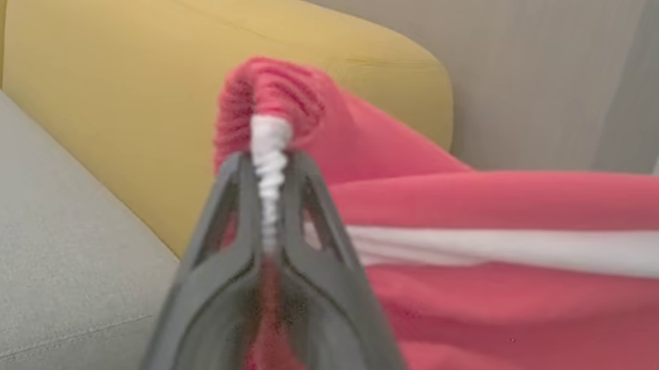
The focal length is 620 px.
distance pixel (248, 35) and pixel (32, 57)
(a) 18.1 inches
(b) 76.1 inches
(c) 29.2 inches
(d) 47.1 inches
c
is the camera less than 110 inches away from pixel (32, 57)
(a) No
(b) Yes
b
What distance separates pixel (34, 194) from pixel (634, 159)?
(a) 22.5 inches
(b) 49.9 inches
(c) 33.5 inches
c
From the camera, how far is pixel (85, 88)?
(a) 24.2 inches
(b) 43.1 inches
b
Quick check: how far is pixel (85, 88) from pixel (581, 141)?
(a) 77.3 inches
(b) 119.1 inches
(c) 32.6 inches
(d) 50.2 inches
c
In this image, which is closer: pixel (634, 159) or pixel (248, 35)?
(a) pixel (248, 35)
(b) pixel (634, 159)
a
I want to know how far pixel (581, 141) is from the camera.
(a) 32.0 inches
(b) 16.1 inches
a
